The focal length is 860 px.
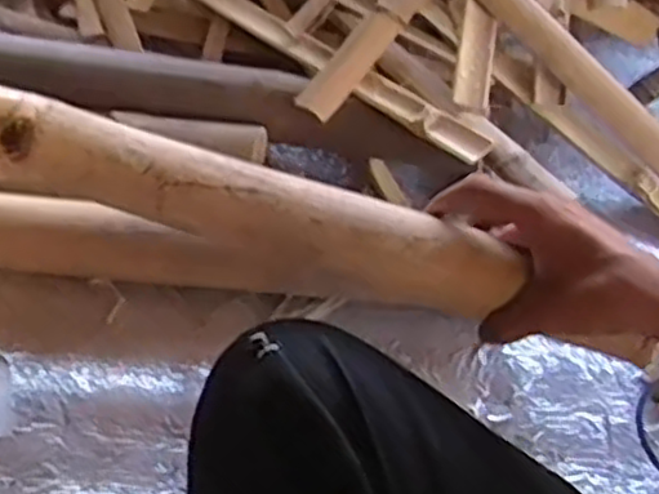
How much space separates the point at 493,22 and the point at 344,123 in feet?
0.585

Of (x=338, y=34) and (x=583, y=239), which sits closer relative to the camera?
(x=583, y=239)

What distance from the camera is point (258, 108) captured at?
83.5 centimetres

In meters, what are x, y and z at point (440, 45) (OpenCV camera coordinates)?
(0.116, -0.211, 0.892)

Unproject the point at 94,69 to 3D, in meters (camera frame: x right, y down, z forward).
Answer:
(-0.228, -0.174, 0.840)

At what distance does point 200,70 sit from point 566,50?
1.181ft

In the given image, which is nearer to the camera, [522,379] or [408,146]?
[522,379]

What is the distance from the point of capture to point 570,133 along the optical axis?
0.863 metres

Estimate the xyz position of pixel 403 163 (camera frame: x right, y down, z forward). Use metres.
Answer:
(0.074, -0.084, 0.862)

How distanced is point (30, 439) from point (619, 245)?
1.576 ft

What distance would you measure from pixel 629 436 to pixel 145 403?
40.0 cm

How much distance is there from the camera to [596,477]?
702 millimetres

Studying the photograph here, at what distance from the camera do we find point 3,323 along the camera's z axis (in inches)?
30.33

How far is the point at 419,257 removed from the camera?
0.559 metres

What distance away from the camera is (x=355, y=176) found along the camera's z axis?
0.888 metres

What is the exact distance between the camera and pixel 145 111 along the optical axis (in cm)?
84.4

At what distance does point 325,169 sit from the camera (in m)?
0.911

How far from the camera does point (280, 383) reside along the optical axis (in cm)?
51.9

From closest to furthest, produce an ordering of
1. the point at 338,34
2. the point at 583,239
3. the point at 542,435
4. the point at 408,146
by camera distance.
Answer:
the point at 583,239 < the point at 542,435 < the point at 408,146 < the point at 338,34

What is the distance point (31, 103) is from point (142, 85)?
273 mm

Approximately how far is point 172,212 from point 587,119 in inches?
19.43

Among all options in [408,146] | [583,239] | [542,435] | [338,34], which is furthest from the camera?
[338,34]

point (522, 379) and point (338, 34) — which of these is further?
point (338, 34)
